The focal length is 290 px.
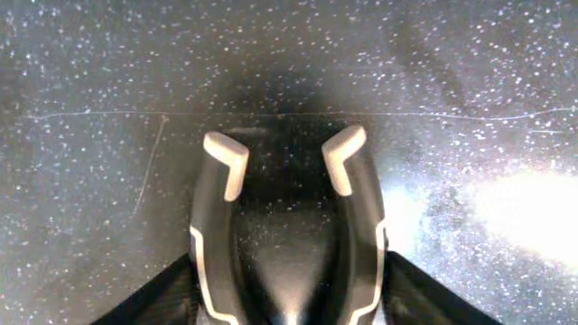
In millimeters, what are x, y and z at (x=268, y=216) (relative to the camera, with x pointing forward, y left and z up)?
(92, 4, -17)

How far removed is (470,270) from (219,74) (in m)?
0.10

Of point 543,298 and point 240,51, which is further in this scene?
point 543,298

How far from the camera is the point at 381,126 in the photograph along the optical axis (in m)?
0.09

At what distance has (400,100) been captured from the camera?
87 mm

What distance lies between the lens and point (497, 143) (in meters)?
0.09

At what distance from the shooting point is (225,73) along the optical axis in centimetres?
8.4

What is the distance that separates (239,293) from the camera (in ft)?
0.27

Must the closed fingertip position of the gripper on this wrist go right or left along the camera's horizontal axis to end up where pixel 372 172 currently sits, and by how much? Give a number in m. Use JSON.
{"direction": "right", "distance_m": 0.025}

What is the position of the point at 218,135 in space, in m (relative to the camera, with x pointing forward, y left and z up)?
(0.083, 0.018, 0.008)

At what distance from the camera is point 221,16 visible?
0.08 m

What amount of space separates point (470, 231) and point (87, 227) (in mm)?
124

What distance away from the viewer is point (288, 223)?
0.303ft

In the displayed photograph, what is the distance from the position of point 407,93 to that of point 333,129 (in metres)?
0.02

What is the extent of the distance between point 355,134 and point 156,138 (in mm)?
57

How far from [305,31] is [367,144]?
38 millimetres

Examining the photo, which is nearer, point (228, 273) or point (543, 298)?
point (228, 273)

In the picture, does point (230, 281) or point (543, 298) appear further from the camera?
point (543, 298)

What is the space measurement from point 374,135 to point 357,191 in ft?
0.07

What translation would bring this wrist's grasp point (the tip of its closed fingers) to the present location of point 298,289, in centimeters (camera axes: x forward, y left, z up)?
(0.1, -0.5, -0.6)

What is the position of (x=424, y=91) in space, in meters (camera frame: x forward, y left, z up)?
(0.087, -0.042, 0.021)

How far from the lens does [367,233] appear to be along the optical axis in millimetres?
81

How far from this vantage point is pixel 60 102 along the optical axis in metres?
0.08

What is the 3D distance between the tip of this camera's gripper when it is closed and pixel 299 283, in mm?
7
